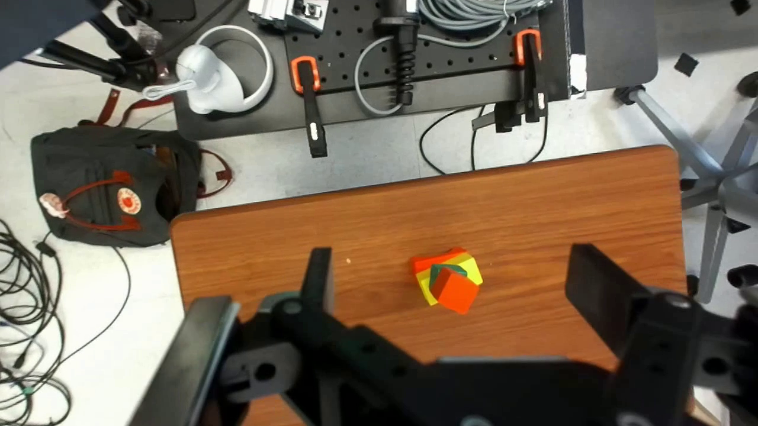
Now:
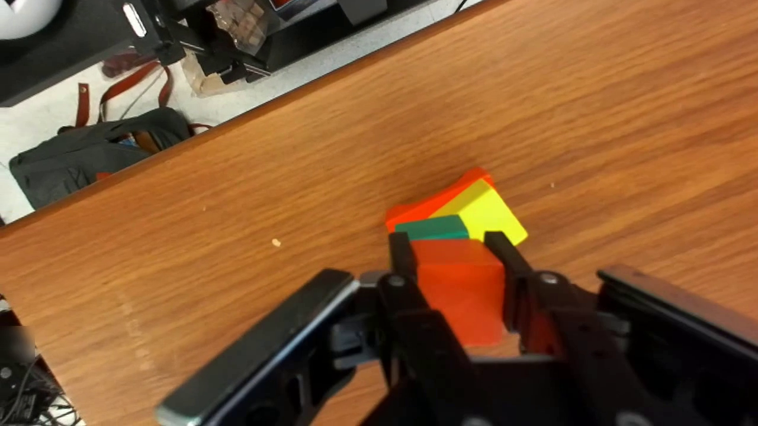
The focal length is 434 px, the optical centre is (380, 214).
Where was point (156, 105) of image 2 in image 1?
[175, 126]
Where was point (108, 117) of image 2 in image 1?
[127, 123]
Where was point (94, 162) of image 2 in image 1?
[116, 160]
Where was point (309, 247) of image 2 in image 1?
[365, 266]
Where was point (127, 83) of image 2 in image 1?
[157, 101]
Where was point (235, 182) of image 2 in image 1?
[337, 223]
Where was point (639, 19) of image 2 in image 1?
[541, 200]
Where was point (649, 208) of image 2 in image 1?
[531, 285]
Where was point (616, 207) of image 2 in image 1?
[517, 281]
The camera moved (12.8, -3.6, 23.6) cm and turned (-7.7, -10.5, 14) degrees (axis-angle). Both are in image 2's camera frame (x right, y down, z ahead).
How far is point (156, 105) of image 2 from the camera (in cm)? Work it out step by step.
Same point in image 1: (175, 126)
Lens distortion: small
Corrected for the turn = (175, 126) rotated by (7.7, 10.5, -14) degrees = (240, 114)
Parallax in x = 240 - 156 = 84 px
Pixels from centre = 240 - 380 = -140 px
Depth = (focal length × move right - pixels from centre × move ahead) / parallax = (434 × 12.8 - (-140) × 23.6) / 84 = (5555.2 - (-3304)) / 84 = 8859.2 / 84 = 105.5 cm
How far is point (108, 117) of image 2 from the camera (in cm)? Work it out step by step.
Same point in image 1: (127, 123)
Lens distortion: small
Corrected for the turn = (127, 123) rotated by (7.7, 10.5, -14) degrees = (199, 123)
Parallax in x = 199 - 108 = 91 px
Pixels from centre = 199 - 380 = -181 px
Depth = (focal length × move right - pixels from centre × move ahead) / parallax = (434 × 12.8 - (-181) × 23.6) / 91 = (5555.2 - (-4271.6)) / 91 = 9826.8 / 91 = 108.0 cm
